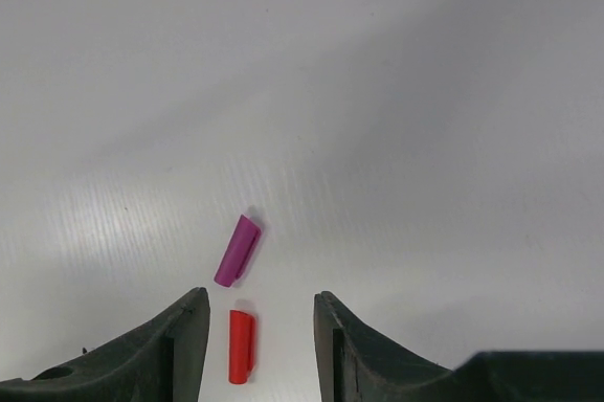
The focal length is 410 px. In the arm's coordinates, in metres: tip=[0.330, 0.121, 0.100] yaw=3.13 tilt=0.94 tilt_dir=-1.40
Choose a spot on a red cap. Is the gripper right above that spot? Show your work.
Red cap: at (239, 348)
Going straight down, the gripper lands at: (308, 283)
Error right in the picture ≈ -0.038 m
Error up in the picture ≈ -0.037 m
Picture right, in the arm's axes = (cos(yaw), sin(yaw)) = (cos(3.13), sin(3.13)) = (-1.000, 0.012)
Picture up, in the arm's axes = (-sin(yaw), cos(yaw)) = (-0.012, -1.000)
Move = error right * picture right + error up * picture up = -0.038 * (-1.000, 0.012) + (-0.037) * (-0.012, -1.000) = (0.038, 0.037) m
Target = tip + move = (0.330, 0.121) + (0.038, 0.037) = (0.368, 0.158) m
Length of the move = sqrt(0.038^2 + 0.037^2) = 0.053 m
Lined up (within 0.02 m)? 0.053 >= 0.02, so no
